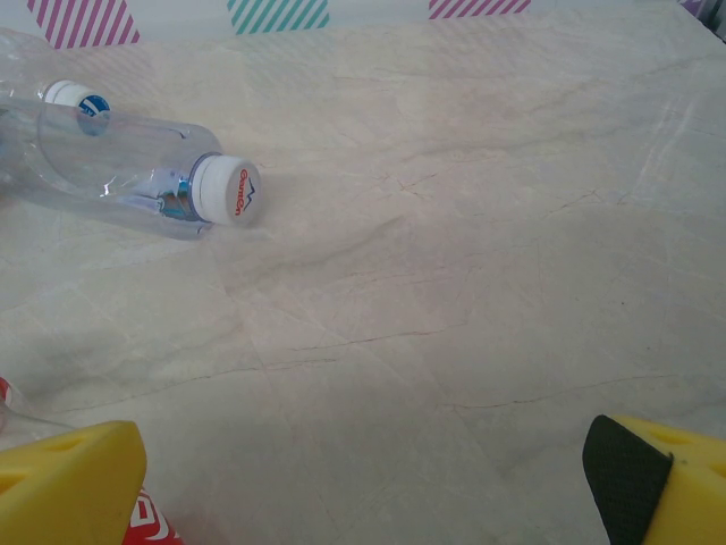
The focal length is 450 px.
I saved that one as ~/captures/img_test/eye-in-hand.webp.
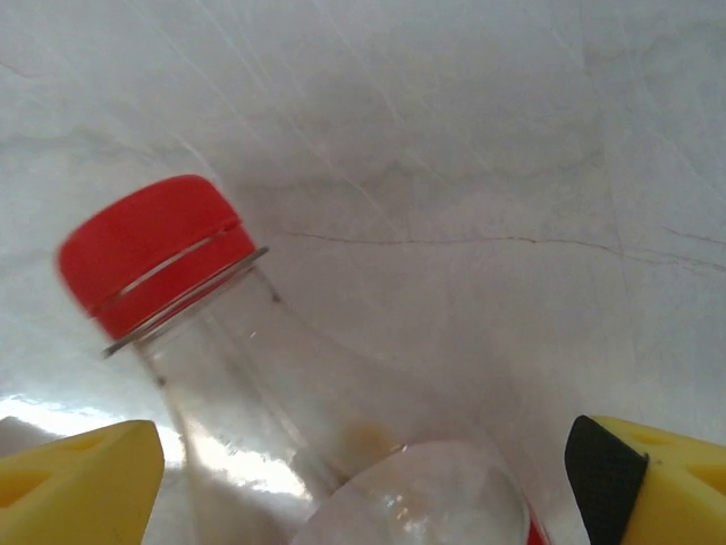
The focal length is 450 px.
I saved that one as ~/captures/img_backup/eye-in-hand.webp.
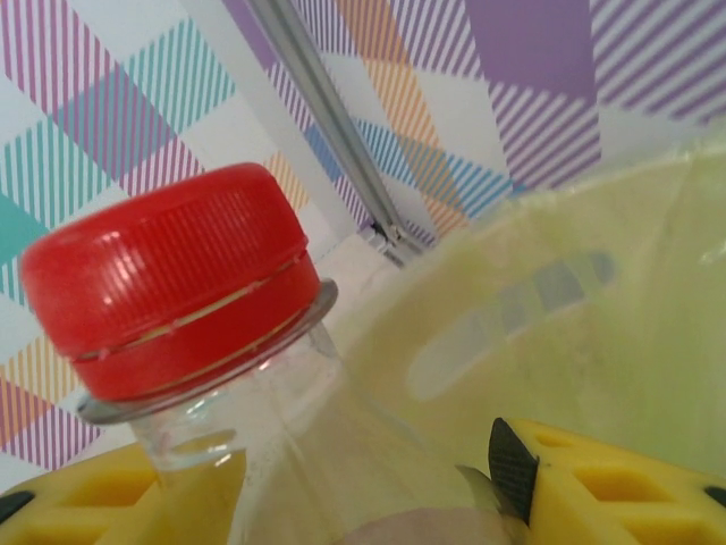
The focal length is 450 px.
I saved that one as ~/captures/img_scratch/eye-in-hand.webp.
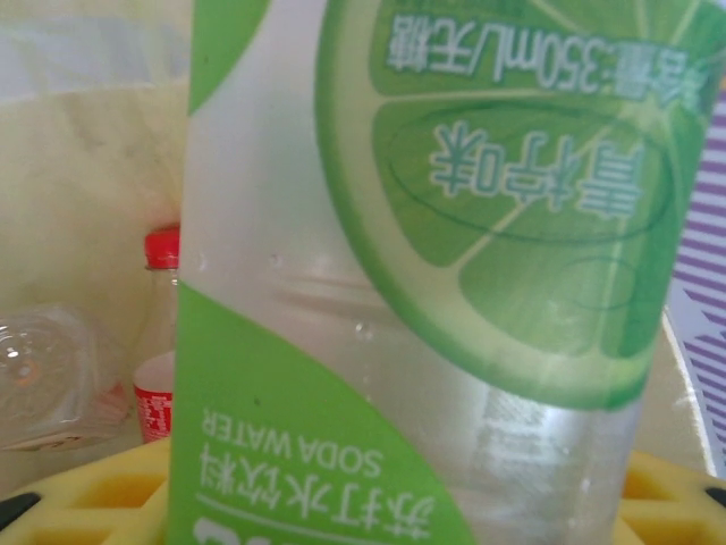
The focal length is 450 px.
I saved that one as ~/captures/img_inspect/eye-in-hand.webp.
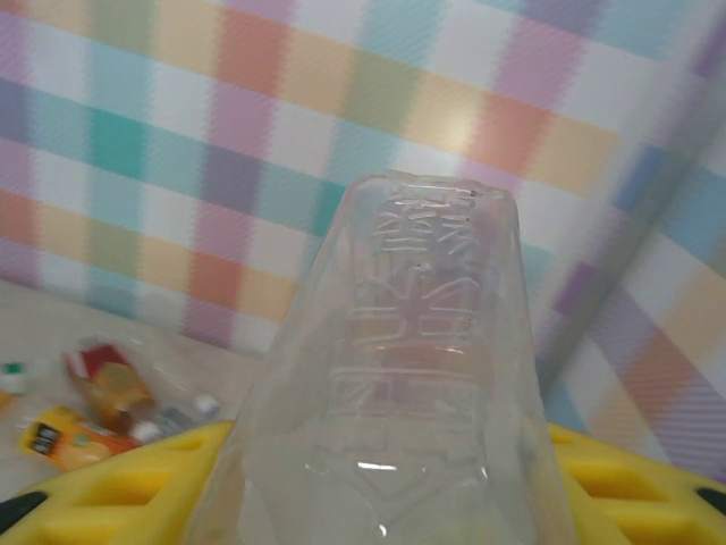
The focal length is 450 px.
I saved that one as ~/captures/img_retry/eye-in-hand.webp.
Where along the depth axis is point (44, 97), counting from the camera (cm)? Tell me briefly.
Around 62.9 cm.

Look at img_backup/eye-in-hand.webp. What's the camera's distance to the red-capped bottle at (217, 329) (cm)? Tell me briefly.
Roughly 11.0 cm.

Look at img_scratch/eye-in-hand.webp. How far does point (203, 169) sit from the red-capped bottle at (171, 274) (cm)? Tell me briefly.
Somewhere around 51.6 cm.

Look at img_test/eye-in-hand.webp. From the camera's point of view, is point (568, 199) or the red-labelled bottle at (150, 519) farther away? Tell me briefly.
point (568, 199)

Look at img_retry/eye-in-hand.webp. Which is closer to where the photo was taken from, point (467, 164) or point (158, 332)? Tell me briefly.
point (467, 164)

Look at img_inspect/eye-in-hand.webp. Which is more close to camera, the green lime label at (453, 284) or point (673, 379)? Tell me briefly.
That's the green lime label at (453, 284).

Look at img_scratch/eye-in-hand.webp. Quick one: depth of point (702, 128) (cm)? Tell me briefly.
20.0 cm.

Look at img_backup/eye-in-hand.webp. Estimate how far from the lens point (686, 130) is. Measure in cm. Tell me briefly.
Estimated at 10.7 cm.

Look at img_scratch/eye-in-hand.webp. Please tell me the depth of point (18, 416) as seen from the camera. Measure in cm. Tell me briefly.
Its depth is about 56.7 cm.

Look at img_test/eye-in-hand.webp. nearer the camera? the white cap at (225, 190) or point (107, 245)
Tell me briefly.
The white cap at (225, 190) is closest.

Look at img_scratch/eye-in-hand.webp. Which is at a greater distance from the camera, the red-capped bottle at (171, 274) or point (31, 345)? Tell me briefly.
Point (31, 345) lies farther out.

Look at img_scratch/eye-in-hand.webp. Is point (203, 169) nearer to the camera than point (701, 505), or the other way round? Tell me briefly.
point (701, 505)

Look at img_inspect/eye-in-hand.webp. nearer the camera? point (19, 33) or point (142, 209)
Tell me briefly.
Point (19, 33), I think.

